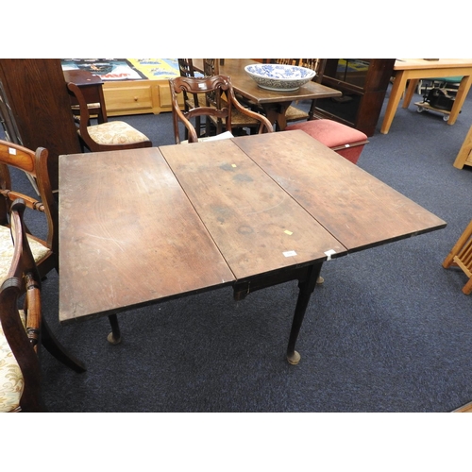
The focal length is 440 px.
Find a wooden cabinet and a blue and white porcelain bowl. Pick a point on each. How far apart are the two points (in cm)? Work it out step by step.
Wooden cabinet: pixel (356, 92), depth ≈ 346.1 cm
Blue and white porcelain bowl: pixel (279, 76), depth ≈ 255.3 cm
Difference across the image ≈ 72.0 cm
Depth difference = 346.1 − 255.3 = 90.8 cm
Total distance = √(difference across the image² + depth difference²) = √(72.0² + 90.8²) = 115.9 cm
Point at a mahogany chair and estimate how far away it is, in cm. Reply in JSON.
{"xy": [212, 108], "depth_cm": 233.6}
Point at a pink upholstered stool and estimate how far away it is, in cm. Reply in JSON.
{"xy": [335, 137], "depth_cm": 253.2}
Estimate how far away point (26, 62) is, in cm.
212.2
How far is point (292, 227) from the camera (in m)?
1.443
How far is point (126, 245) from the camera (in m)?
1.352
